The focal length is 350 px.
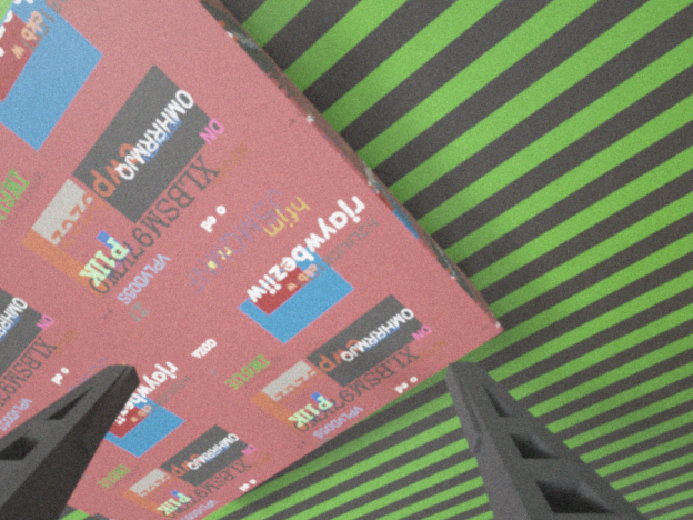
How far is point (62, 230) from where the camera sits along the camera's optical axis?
93 mm

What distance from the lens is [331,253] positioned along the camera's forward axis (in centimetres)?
9.9

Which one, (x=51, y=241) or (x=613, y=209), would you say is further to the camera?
(x=613, y=209)

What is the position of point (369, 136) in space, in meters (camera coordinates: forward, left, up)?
(0.111, -0.007, 0.039)

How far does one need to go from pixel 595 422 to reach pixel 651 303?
0.068 metres

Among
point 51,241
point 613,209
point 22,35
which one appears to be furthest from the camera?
point 613,209

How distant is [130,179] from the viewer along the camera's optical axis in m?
0.087

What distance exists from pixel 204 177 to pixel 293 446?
0.344 feet

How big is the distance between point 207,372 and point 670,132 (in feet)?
0.551

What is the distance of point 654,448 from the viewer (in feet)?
0.607

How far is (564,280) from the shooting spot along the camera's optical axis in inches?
5.42

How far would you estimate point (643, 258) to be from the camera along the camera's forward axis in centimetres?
13.4

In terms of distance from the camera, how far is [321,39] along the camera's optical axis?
0.098 m

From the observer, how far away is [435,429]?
0.176 m

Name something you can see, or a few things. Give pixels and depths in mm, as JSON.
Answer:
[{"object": "box", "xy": [170, 246], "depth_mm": 96}]

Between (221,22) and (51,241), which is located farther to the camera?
(51,241)

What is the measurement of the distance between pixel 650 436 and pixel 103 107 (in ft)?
0.850

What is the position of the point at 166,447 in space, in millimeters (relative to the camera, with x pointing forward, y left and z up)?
(135, 69, -71)
